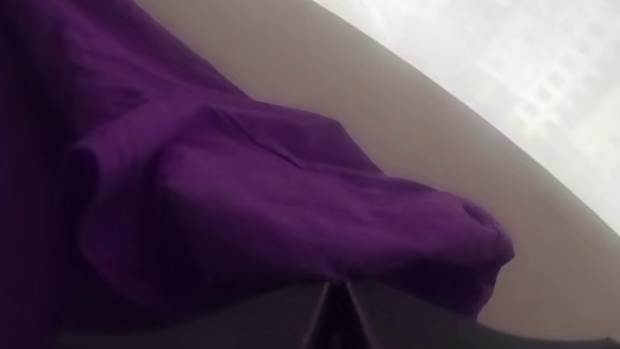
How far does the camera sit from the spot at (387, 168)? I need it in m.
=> It's about 0.287 meters away.
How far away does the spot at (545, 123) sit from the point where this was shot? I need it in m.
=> The spot at (545, 123) sits about 0.383 meters away.
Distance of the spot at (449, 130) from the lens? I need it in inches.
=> Around 12.9 inches.
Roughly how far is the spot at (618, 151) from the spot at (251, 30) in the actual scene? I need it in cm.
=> I get 45.1 centimeters.
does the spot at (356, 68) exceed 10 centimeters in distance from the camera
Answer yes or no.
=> yes
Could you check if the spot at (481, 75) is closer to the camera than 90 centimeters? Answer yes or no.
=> yes
